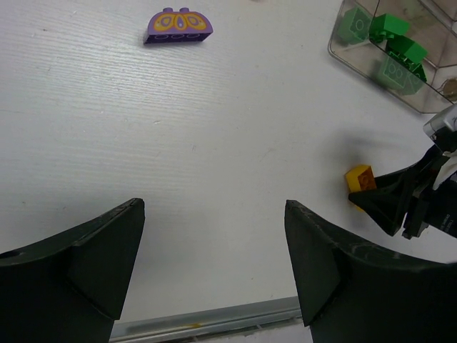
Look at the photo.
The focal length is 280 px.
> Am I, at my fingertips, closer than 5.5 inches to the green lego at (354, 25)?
No.
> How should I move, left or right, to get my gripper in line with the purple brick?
Left.
